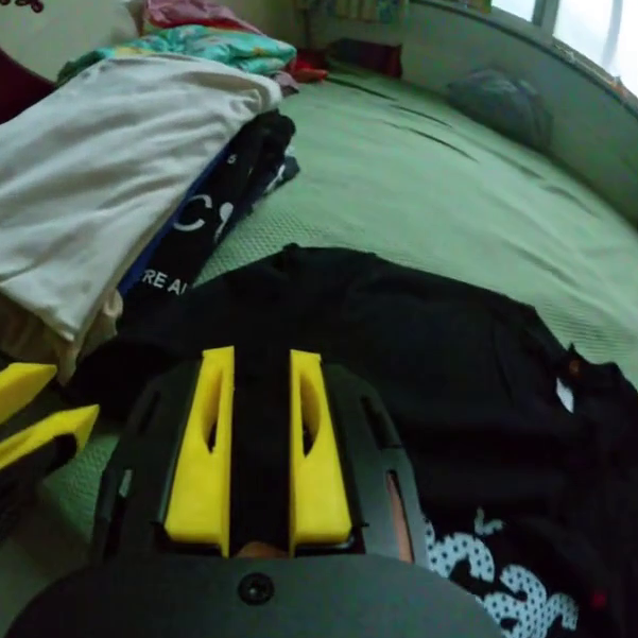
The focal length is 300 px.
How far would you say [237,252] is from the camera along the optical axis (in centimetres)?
35.7

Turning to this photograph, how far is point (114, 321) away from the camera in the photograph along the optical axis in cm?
21.1

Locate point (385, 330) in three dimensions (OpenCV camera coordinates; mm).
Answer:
(71, 11, 314)

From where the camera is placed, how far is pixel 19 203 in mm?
173

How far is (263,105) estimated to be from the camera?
0.289 metres

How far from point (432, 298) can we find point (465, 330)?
53 millimetres

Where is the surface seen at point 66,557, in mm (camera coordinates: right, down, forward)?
(-251, 237, 162)

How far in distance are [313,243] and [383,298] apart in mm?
114

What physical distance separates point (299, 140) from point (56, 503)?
74.1 centimetres

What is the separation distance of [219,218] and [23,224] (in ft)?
0.627

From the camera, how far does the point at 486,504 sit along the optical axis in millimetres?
224

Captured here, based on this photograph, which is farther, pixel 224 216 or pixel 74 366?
pixel 224 216

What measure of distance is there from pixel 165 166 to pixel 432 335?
12.35 inches

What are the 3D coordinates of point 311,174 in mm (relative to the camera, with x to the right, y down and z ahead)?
(-6, -249, 492)

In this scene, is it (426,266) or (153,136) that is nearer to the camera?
(153,136)

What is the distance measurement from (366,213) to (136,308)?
0.338 m

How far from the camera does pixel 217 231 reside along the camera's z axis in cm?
28.6

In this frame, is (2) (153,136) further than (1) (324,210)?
No

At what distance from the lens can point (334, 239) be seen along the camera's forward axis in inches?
15.26

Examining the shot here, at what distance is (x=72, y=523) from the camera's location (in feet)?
0.594

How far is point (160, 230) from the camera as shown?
25.2cm
